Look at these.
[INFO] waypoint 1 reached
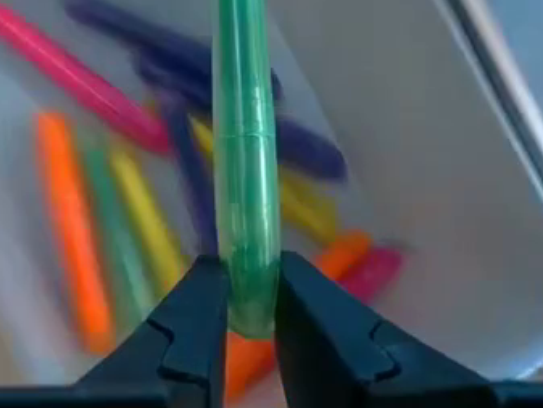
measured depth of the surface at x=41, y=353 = 181 mm.
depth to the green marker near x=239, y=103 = 97 mm.
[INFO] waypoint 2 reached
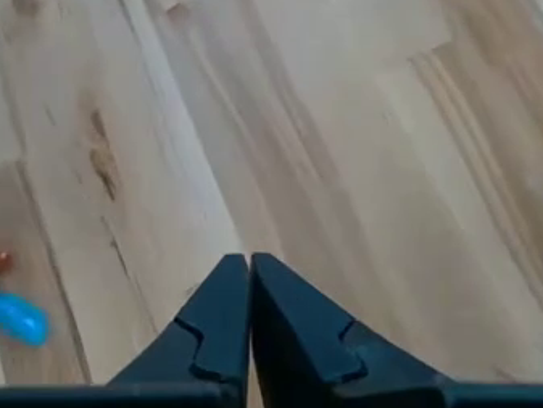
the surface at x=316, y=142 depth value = 247 mm.
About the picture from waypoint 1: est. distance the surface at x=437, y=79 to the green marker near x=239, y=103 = 82 mm.
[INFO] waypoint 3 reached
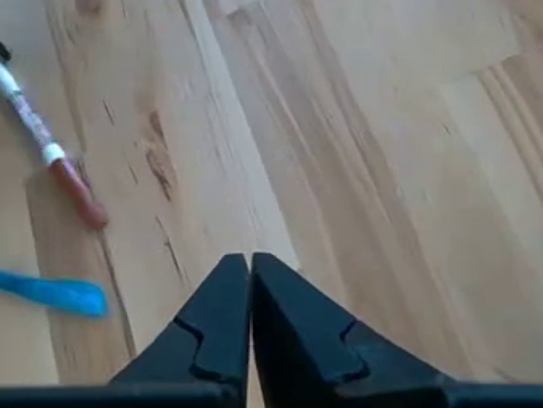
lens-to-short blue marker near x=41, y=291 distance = 260 mm.
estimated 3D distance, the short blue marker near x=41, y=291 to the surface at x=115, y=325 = 45 mm.
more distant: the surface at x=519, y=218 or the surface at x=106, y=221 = The surface at x=106, y=221.
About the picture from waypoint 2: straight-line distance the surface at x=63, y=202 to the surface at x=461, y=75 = 200 mm.
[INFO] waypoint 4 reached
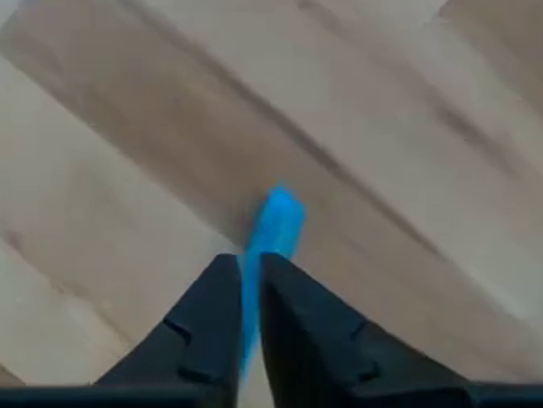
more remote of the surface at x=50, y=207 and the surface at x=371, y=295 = The surface at x=371, y=295.
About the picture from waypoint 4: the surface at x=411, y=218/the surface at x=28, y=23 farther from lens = The surface at x=411, y=218.
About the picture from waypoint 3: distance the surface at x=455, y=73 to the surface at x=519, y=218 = 71 mm.
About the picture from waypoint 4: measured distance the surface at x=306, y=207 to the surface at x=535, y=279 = 94 mm.
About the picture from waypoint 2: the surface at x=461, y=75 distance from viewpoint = 245 mm.
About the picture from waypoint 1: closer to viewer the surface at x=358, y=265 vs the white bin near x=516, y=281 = The white bin near x=516, y=281.
